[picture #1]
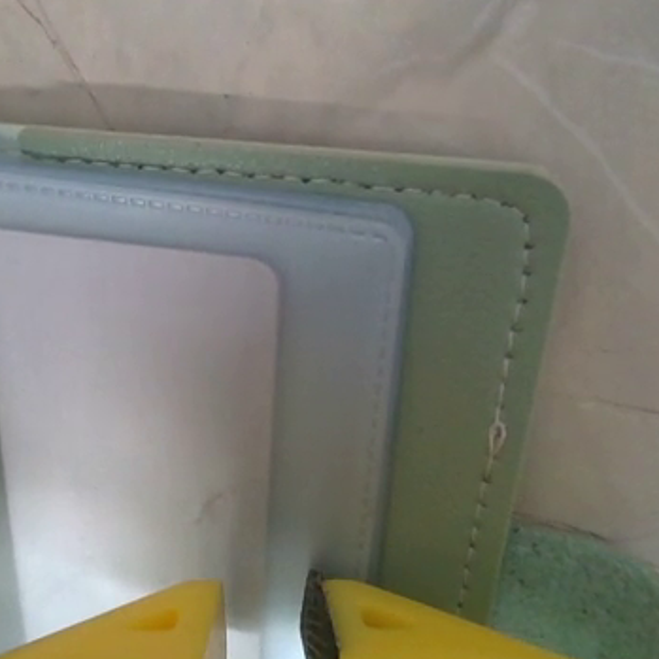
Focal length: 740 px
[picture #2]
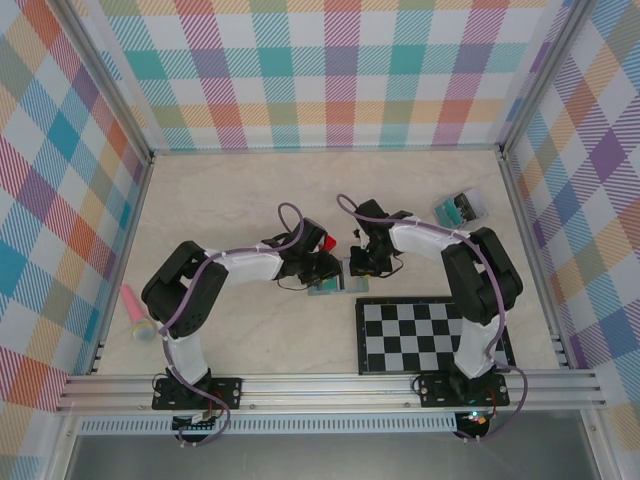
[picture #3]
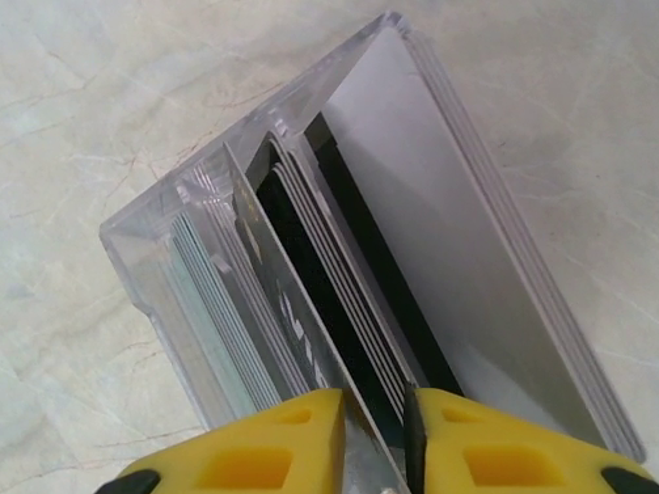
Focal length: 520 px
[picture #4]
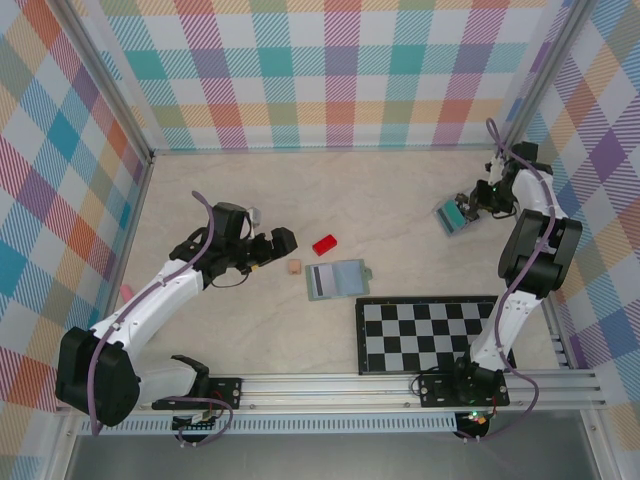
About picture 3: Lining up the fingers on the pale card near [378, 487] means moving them 0.0 in right and 0.8 in down.
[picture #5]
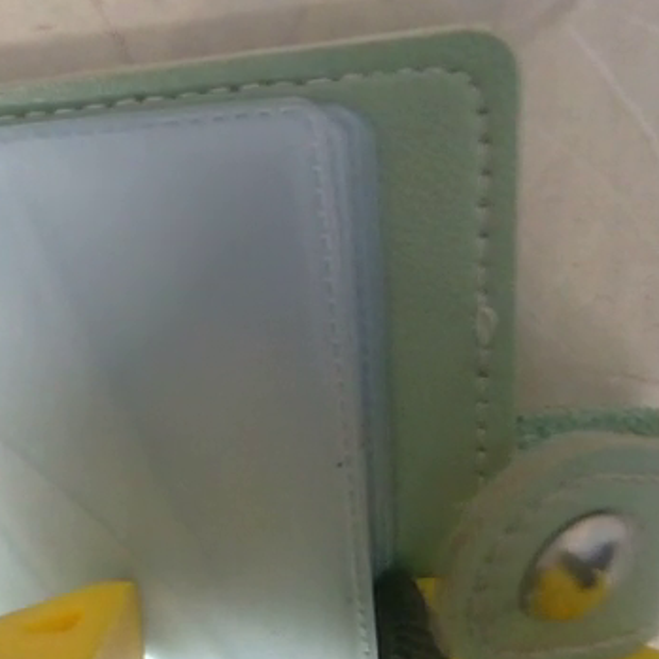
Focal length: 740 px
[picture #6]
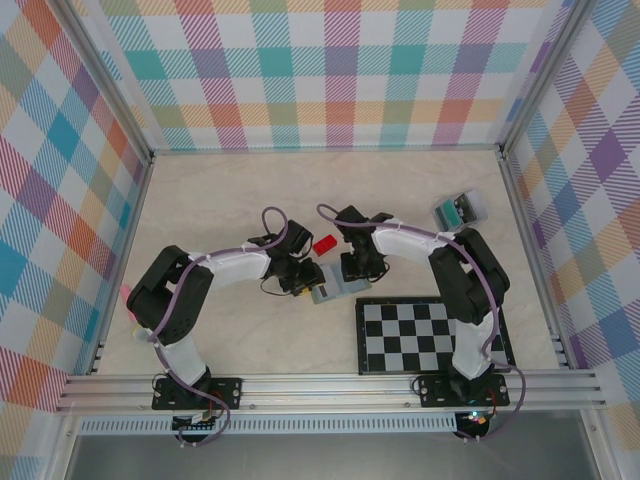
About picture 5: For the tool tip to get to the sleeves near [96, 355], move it 0.7 in left, 1.4 in up and 0.2 in forward.
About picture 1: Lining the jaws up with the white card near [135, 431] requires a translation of 0.7 in left and 0.9 in up.
